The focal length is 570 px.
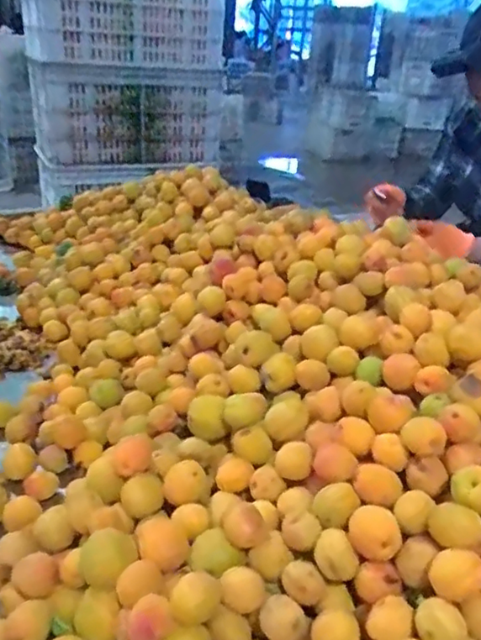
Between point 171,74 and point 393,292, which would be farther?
point 171,74

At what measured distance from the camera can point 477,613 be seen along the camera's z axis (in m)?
0.425

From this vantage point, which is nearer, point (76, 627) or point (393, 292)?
point (76, 627)

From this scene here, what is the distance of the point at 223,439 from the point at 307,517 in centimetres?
17.4

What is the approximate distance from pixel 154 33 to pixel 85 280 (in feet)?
2.637

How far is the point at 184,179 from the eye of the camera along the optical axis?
118.2 cm

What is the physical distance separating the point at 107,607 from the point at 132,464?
13.6 centimetres

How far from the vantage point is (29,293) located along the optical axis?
1.063 m

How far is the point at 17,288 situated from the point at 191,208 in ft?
1.259

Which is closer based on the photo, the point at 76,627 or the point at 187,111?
the point at 76,627

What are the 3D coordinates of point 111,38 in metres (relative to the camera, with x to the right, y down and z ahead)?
(-0.326, -0.712, 1.439)

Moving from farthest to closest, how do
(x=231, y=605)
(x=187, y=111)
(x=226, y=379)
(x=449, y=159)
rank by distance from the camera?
(x=187, y=111), (x=449, y=159), (x=226, y=379), (x=231, y=605)

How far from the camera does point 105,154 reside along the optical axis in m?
1.586

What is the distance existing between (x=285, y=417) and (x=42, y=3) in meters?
1.350

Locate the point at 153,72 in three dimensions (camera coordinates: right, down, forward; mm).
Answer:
(-236, -671, 1546)

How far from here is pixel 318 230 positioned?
864 mm

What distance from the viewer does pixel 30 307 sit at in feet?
3.344

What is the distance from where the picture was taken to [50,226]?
1.262m

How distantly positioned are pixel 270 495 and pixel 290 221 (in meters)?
0.482

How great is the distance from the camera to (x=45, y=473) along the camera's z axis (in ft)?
2.248

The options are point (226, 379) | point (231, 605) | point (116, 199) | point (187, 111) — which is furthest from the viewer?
point (187, 111)

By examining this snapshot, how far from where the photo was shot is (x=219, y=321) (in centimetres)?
80.9

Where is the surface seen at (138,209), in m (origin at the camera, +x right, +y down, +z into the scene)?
(-0.221, -0.240, 1.236)
